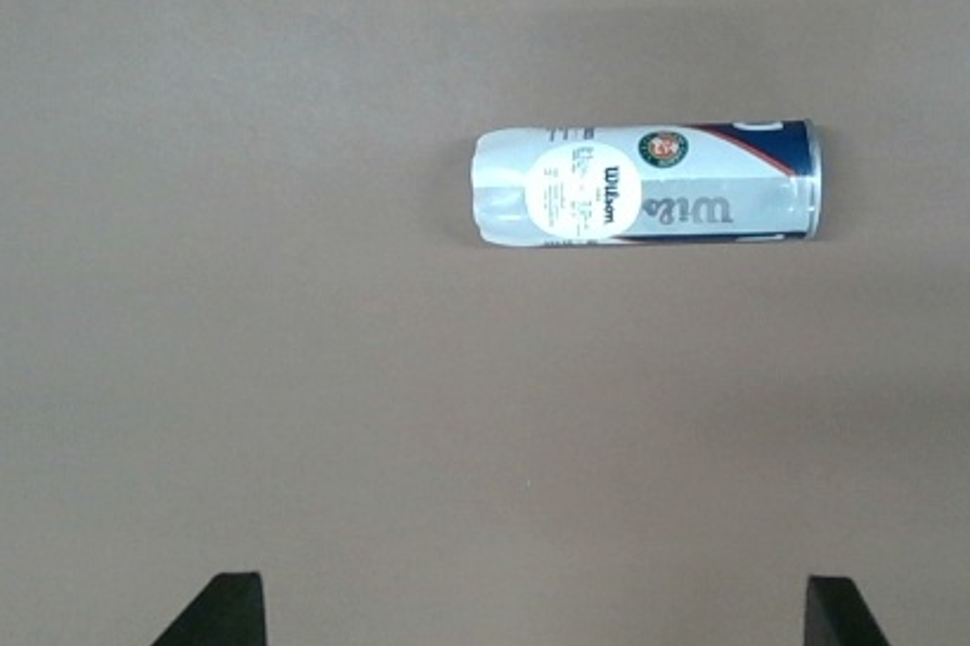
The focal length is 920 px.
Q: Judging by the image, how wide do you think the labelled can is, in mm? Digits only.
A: 71
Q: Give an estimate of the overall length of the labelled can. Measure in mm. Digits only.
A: 207
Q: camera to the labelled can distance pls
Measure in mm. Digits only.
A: 547
